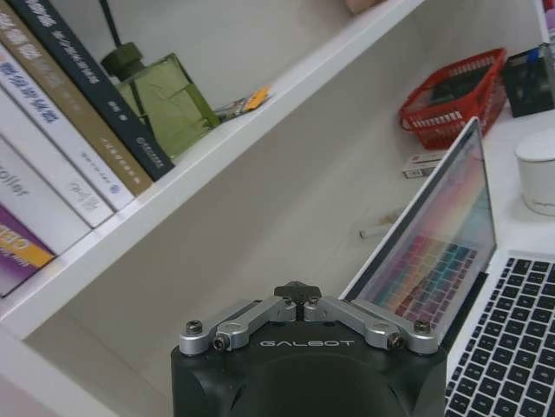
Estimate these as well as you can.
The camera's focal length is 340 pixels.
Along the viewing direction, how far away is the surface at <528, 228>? 47.9 cm.
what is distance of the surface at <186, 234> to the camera 50.6 cm.
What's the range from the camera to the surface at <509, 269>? 43.3 cm.
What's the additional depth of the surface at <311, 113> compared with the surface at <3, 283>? 41.0 cm.
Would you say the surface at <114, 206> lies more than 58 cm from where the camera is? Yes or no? No.
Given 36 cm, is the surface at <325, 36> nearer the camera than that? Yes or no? No.
